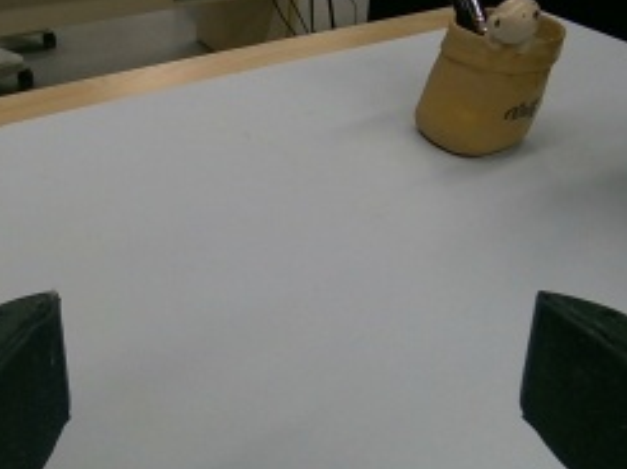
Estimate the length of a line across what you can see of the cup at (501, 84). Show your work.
True span ≈ 7.5 cm
Endpoints: (437, 60), (542, 100)
Apparent span = √((542 − 437)² + (100 − 60)²) = 112 px
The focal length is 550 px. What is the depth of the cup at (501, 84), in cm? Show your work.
Depth = focal length × true span ÷ apparent span = 550 × 7.5 ÷ 112 = 36.8 cm
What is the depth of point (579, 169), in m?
0.377
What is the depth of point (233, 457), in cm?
21.4
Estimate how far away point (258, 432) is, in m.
0.223
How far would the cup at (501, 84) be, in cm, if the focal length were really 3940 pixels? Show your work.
Depth = focal length × true span ÷ apparent span = 3940 × 7.5 ÷ 112 = 263.8 cm
